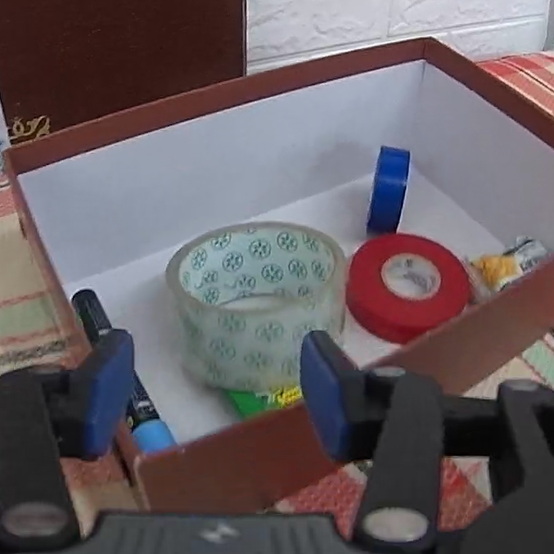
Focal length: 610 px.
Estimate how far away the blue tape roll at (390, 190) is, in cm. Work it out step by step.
True size ≈ 5.5 cm
Opposite edges: (380, 235), (396, 148)
Size in the image = √((396 - 380)² + (235 - 148)²) = 88 px
Distance from the camera = focal length · true size / size in the image = 610 · 5.5 / 88 = 38.1 cm
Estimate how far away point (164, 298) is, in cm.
35.5
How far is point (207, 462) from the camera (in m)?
0.184
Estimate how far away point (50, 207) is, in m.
0.319
